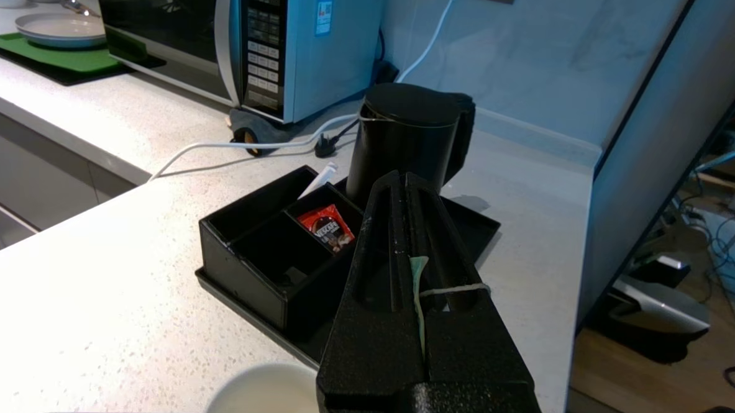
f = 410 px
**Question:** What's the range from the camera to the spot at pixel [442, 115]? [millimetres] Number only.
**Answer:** 469

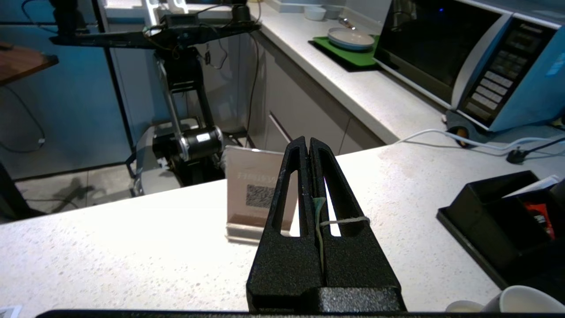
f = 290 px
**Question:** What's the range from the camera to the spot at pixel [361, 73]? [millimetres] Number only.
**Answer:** 1006

